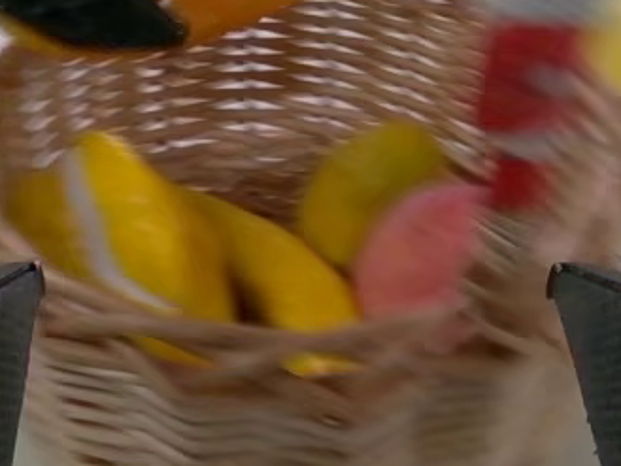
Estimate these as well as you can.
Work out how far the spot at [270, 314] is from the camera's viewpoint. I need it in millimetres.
218
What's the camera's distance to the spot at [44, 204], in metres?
0.21
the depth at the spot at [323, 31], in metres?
0.28
